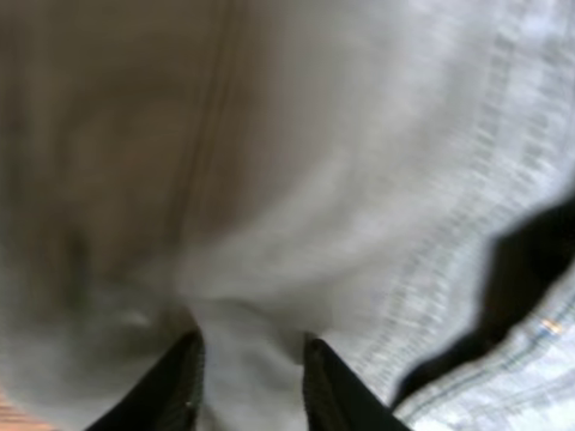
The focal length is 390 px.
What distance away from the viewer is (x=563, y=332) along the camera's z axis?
0.475 ft

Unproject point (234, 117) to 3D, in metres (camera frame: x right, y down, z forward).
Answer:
(-0.013, -0.024, 0.096)

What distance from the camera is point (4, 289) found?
0.106 metres

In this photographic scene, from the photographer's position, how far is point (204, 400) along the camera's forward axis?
0.124m

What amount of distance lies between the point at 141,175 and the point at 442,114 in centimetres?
8.0

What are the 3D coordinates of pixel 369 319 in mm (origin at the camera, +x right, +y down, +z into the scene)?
(26, 33, 126)

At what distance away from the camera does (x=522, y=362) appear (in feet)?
0.484

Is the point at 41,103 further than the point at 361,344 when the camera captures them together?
No

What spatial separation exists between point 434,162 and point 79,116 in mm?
93

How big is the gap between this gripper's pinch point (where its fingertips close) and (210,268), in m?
0.028

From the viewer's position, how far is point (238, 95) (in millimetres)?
94

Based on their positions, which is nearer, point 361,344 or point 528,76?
point 528,76

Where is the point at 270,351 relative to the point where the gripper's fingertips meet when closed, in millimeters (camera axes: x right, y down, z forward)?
(3, 8, 26)

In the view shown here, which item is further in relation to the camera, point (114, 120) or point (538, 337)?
point (538, 337)

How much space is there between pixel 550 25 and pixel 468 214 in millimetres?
51

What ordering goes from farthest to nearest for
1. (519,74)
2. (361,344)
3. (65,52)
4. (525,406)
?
(525,406) → (361,344) → (519,74) → (65,52)

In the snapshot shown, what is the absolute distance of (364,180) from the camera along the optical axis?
0.107 meters

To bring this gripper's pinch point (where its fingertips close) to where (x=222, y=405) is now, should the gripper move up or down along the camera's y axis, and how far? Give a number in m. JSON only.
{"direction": "down", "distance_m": 0.029}

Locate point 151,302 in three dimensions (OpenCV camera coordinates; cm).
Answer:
(-4.0, 2.6, 11.2)

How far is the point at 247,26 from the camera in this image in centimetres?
8.8

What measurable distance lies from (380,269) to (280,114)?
0.056 metres

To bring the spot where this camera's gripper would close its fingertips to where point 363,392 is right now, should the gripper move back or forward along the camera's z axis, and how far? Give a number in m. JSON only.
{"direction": "back", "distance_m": 0.028}

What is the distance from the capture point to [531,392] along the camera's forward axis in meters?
0.155

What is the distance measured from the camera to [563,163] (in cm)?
11.9

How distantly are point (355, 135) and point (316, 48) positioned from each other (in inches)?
0.94

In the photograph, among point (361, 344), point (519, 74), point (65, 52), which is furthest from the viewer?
point (361, 344)
